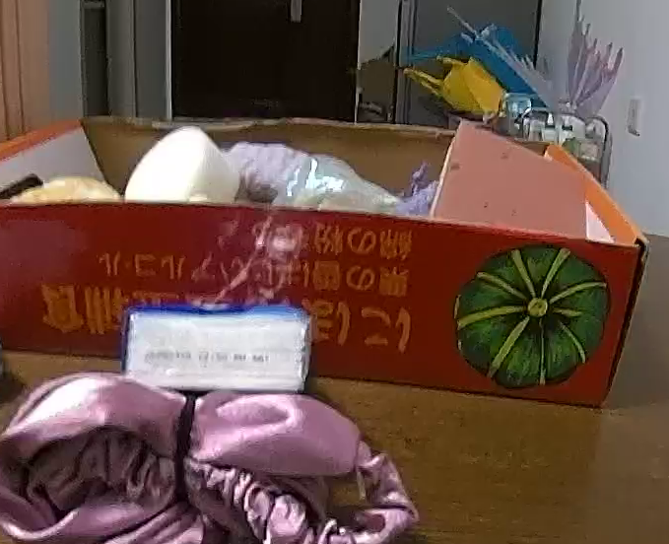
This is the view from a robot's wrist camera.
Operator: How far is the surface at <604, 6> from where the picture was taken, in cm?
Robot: Approximately 195.3 cm.
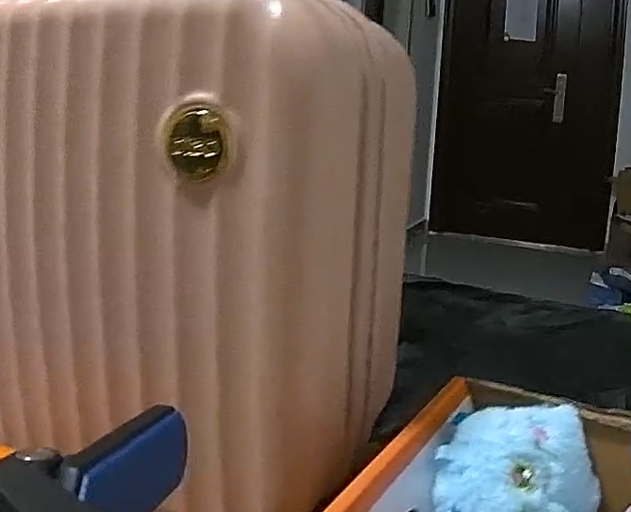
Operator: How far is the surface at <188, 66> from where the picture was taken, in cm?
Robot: Approximately 23.5 cm.
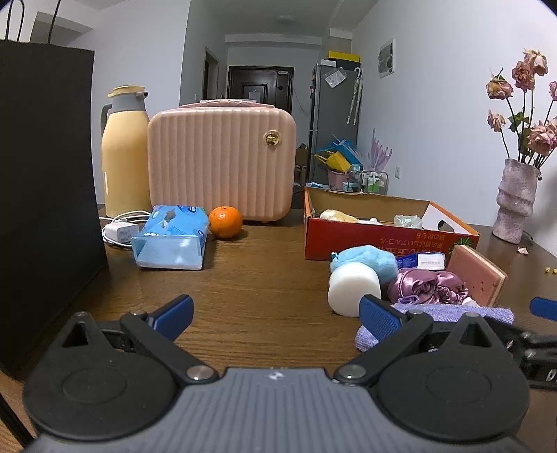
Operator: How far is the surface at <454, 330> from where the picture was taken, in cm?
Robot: Approximately 7.3 cm.
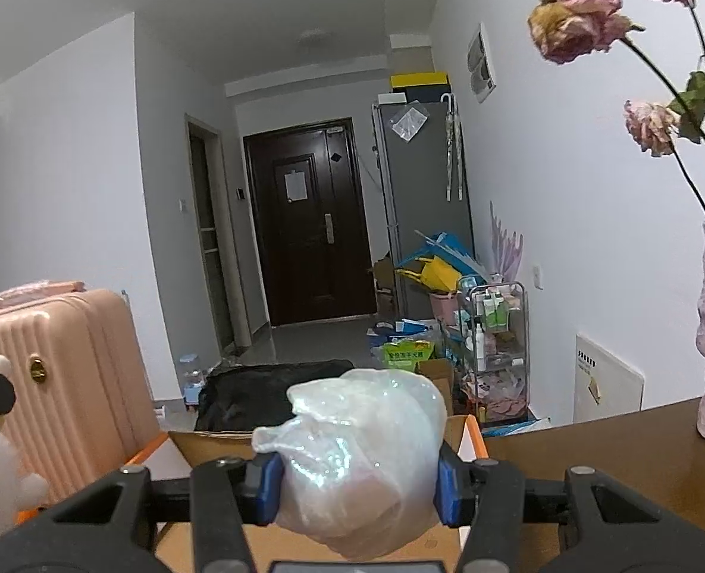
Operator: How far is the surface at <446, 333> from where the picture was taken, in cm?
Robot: Approximately 247.9 cm.
